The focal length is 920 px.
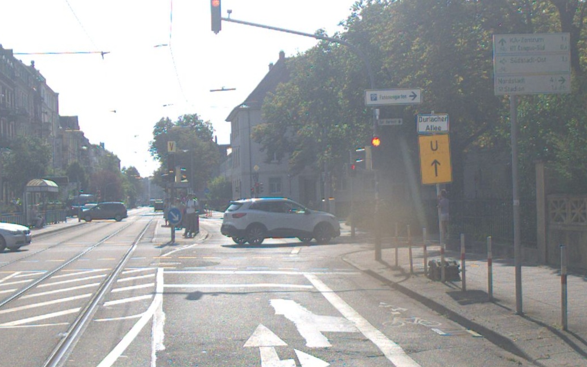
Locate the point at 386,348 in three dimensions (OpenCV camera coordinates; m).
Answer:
(1.00, 1.71, 9.94)

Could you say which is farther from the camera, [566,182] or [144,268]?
[144,268]

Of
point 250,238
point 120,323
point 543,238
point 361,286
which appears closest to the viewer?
point 120,323

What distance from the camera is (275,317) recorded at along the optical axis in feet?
41.3

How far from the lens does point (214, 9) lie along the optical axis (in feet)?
76.6

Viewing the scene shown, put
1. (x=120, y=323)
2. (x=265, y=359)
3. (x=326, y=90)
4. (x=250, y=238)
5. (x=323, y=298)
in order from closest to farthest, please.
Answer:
(x=265, y=359)
(x=120, y=323)
(x=323, y=298)
(x=250, y=238)
(x=326, y=90)

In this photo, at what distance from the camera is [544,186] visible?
62.3 ft

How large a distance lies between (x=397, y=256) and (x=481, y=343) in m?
10.3

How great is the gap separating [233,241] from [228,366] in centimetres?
2491

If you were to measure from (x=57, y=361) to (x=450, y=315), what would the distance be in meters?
6.18

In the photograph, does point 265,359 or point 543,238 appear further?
point 543,238

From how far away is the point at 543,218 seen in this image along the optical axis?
1910 cm

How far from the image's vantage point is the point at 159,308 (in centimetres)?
1350

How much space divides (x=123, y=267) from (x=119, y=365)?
44.8ft

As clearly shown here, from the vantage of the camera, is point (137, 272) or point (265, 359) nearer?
point (265, 359)

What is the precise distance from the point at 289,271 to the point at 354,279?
2.41 m

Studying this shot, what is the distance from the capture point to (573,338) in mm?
10071

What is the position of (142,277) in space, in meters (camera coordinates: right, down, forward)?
(-3.10, 1.84, 18.75)

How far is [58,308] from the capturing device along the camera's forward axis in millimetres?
13423

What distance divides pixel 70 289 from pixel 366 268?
7511 mm

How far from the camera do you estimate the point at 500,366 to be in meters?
8.92

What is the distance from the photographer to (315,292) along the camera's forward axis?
53.2 feet

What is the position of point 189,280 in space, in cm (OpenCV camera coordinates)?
(-207, 185, 1820)
